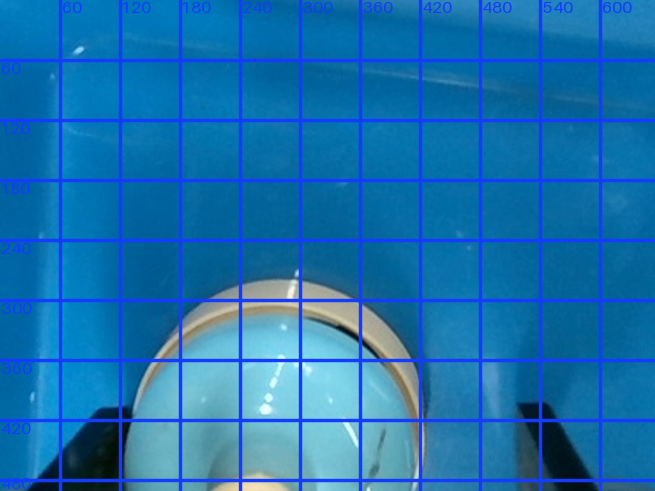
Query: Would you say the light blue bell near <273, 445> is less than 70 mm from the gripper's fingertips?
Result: Yes.
